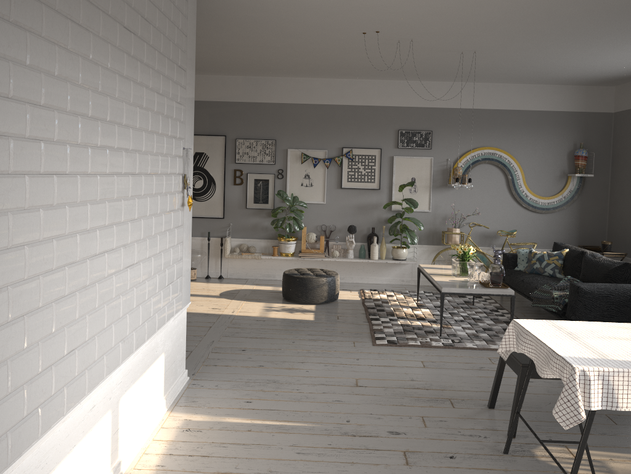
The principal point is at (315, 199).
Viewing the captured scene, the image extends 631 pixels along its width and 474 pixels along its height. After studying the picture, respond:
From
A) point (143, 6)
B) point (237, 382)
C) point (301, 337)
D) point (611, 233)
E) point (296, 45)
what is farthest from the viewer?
point (611, 233)

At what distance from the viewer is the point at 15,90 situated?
5.75 ft

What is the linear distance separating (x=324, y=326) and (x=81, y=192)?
388cm

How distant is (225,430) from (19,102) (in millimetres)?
2375

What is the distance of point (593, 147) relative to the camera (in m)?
7.96

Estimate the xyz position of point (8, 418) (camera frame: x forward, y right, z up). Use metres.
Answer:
(1.78, -1.00, -0.71)

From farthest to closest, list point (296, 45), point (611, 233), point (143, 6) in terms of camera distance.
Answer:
point (611, 233)
point (296, 45)
point (143, 6)

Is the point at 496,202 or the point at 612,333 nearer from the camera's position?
the point at 612,333

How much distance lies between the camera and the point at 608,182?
26.2ft

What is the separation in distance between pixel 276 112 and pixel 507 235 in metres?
3.80

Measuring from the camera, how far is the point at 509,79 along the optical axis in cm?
765

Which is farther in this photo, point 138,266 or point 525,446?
point 525,446

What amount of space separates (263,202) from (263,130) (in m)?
1.06

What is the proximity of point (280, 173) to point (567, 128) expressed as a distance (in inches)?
168

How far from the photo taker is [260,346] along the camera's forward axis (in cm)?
499

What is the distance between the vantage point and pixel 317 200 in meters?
8.08

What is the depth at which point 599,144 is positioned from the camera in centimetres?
795

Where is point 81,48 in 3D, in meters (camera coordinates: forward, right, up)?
(2.20, -0.95, 0.61)

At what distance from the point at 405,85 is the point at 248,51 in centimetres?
265

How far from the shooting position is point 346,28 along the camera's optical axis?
5.26 metres

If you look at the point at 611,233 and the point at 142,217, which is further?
the point at 611,233

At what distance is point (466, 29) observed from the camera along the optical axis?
5145mm

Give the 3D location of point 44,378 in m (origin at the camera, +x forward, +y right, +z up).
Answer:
(2.00, -0.99, -0.66)
